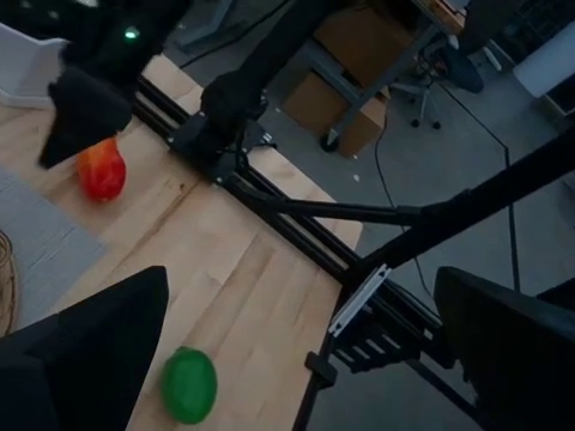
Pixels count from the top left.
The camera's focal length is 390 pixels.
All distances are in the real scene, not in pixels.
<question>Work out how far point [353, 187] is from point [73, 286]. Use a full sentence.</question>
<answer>Measured point to point, point [353, 187] and point [73, 286] are 2199 millimeters apart.</answer>
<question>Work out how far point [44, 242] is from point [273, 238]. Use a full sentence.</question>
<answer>Measured point to point, point [44, 242] and point [273, 238] are 374 millimeters apart.</answer>
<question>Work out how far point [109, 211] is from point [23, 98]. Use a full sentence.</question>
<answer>Measured point to point, point [109, 211] and point [23, 98] are 207 millimeters apart.</answer>
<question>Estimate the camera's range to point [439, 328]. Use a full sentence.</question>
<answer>Along the camera's viewing axis, point [439, 328] is 823 millimeters out.</answer>
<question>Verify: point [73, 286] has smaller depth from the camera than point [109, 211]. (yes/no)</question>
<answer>Yes</answer>
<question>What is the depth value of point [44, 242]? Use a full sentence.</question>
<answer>In camera coordinates, point [44, 242] has a depth of 487 millimeters.</answer>
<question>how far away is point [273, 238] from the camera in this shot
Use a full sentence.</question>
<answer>Point [273, 238] has a depth from the camera of 725 millimeters.</answer>
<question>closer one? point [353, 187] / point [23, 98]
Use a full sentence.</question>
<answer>Of point [353, 187] and point [23, 98], the lower depth value goes to point [23, 98].</answer>
